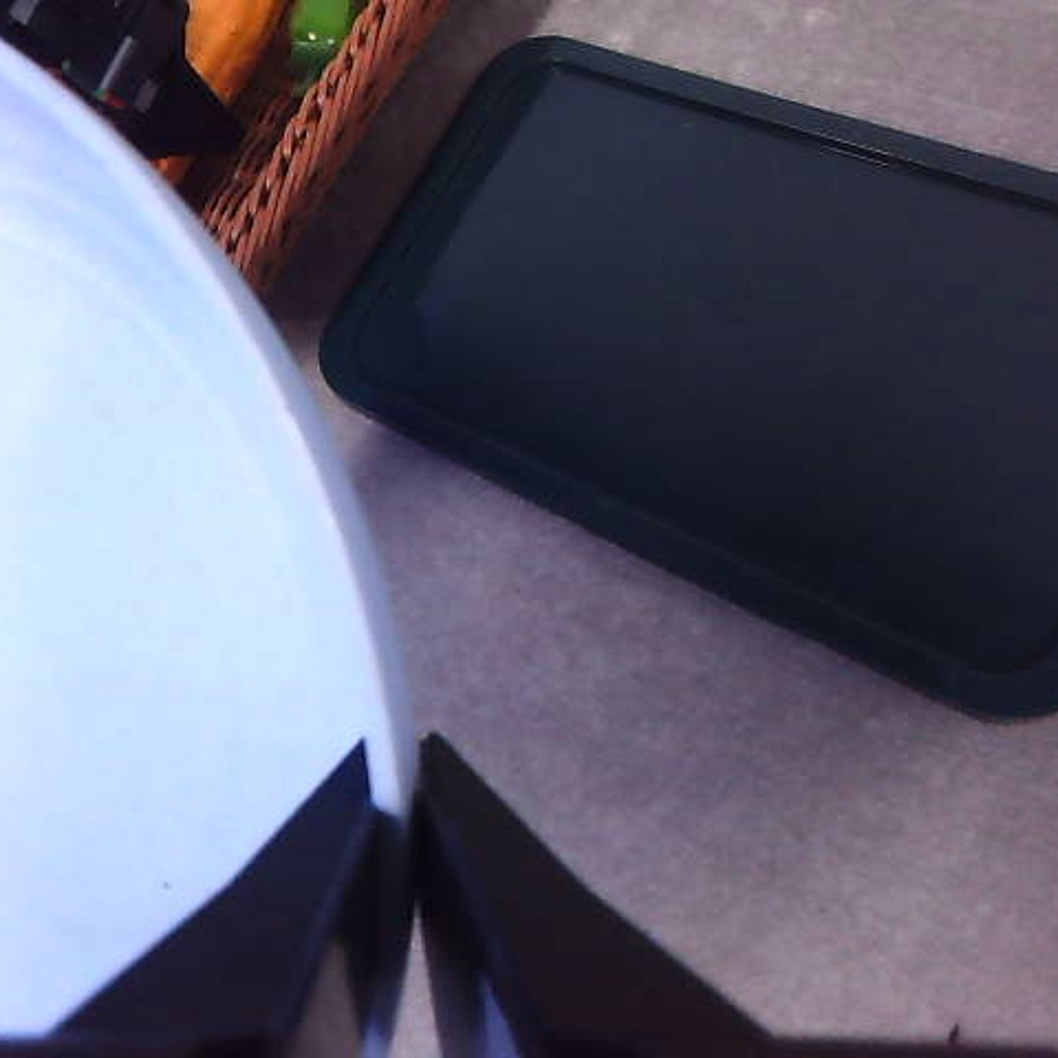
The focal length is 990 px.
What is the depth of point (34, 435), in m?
0.155
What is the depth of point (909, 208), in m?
0.325
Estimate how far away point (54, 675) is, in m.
0.161
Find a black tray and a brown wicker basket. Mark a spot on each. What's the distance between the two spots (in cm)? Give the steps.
Black tray: at (763, 336), depth ≈ 32.7 cm
Brown wicker basket: at (254, 197), depth ≈ 33.7 cm
Gap across the image ≈ 17.5 cm
Depth gap = 33.7 − 32.7 = 1.0 cm
Distance = √(gap across the image² + depth gap²) = √(17.5² + 1.0²) = 17.5 cm
